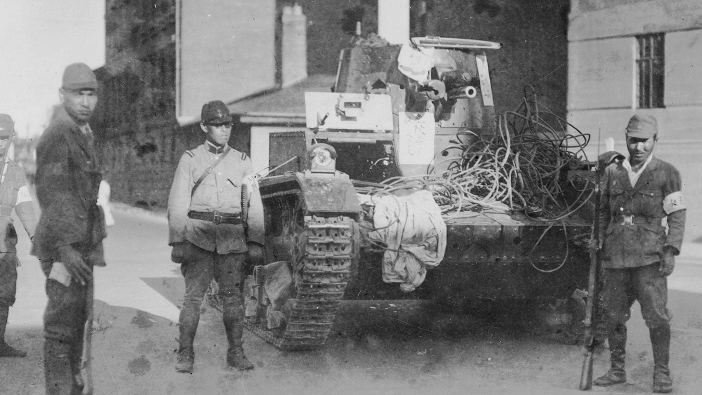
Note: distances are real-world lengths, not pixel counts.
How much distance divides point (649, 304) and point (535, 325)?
2391 mm

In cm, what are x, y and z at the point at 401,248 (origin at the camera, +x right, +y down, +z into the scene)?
(36, 36, 642)

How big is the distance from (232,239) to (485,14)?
66.6ft

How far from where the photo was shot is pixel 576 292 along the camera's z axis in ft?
25.3

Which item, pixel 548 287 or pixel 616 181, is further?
pixel 548 287

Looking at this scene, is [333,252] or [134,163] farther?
[134,163]

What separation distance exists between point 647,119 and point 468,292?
6.45 feet

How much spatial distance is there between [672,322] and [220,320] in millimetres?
4351

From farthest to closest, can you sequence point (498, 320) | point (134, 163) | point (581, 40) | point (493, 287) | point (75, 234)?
point (134, 163) > point (581, 40) > point (498, 320) > point (493, 287) > point (75, 234)

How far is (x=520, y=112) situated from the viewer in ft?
27.2

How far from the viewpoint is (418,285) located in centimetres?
665

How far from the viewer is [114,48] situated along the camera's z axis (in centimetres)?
2648

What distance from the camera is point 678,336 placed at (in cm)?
806

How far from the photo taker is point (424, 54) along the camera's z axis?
27.2ft

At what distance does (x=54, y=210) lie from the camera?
460cm

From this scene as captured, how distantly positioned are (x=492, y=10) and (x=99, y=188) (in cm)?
2159

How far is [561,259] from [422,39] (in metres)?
2.66

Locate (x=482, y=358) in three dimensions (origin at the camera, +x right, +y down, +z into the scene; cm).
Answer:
(101, 123, 700)

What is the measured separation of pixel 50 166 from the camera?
4619 millimetres

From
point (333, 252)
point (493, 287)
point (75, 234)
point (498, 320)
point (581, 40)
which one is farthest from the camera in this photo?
point (581, 40)

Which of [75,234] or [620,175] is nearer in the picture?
[75,234]

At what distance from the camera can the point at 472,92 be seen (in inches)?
309

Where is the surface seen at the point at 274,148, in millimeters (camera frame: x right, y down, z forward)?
(-698, -446, 8235)
